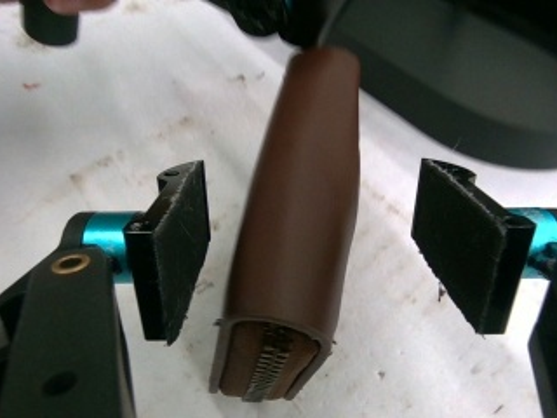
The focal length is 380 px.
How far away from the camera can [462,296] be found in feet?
0.30

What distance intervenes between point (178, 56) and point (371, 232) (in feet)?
0.61

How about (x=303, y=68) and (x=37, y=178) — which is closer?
(x=303, y=68)

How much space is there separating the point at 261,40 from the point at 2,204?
195 millimetres

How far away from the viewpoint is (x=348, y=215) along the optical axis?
98 mm

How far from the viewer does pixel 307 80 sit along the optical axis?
0.13 meters

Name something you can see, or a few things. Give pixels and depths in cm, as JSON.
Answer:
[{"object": "brass zipper", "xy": [270, 361], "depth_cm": 10.7}]

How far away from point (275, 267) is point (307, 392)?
7.5 cm

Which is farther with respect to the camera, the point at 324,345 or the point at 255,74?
the point at 255,74

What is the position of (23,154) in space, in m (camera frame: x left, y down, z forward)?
(0.145, -0.031, 0.215)

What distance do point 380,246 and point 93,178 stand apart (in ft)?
0.51

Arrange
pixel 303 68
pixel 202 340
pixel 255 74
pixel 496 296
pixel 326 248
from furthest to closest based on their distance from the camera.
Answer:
pixel 255 74 → pixel 202 340 → pixel 303 68 → pixel 326 248 → pixel 496 296

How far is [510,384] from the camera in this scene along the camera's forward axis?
0.15 m

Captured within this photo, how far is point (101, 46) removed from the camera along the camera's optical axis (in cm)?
27.3

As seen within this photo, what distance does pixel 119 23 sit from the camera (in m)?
0.29

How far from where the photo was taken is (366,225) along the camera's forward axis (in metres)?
0.19

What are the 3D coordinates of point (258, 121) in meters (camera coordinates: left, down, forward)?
(0.012, -0.053, 0.228)

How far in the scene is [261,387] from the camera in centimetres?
12.4
